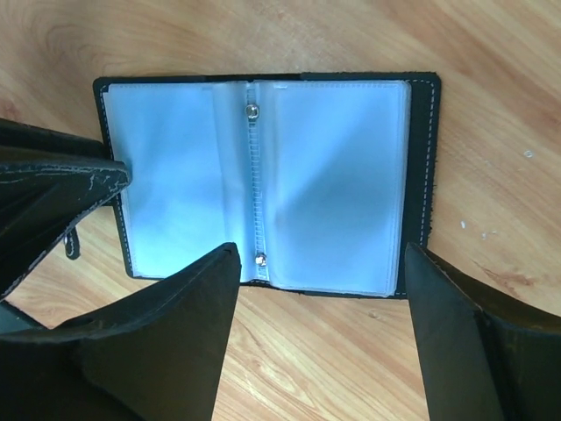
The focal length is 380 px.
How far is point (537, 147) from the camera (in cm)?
15.5
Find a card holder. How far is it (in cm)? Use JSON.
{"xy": [269, 158], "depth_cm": 16.9}
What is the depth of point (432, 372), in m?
0.11
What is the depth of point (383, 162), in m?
0.16
